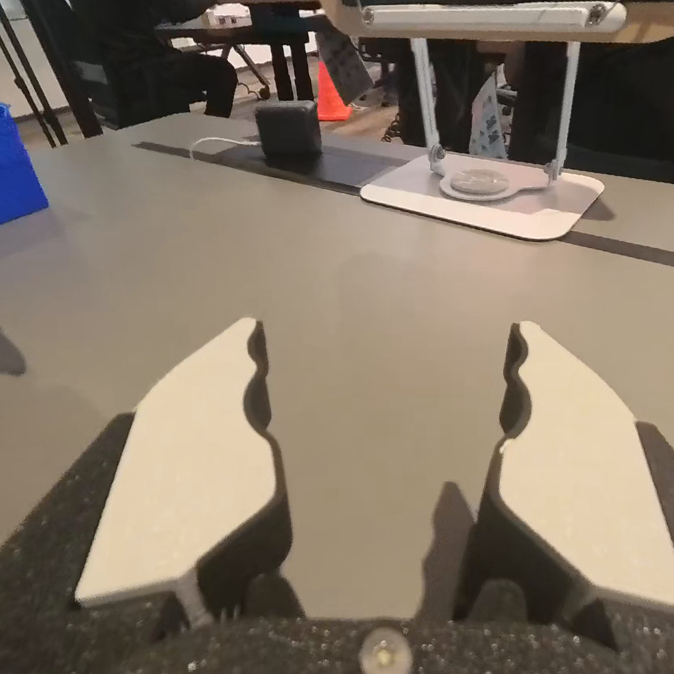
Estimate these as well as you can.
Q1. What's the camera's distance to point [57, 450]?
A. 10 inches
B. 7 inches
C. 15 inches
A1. A

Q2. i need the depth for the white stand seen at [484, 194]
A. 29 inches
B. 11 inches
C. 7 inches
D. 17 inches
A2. D

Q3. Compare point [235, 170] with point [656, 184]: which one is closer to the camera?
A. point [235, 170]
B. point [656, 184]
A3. B

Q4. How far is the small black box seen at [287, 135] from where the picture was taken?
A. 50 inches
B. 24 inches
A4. B

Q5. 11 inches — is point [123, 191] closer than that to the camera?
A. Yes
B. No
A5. B

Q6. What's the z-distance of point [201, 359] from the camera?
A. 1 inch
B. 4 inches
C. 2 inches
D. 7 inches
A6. B

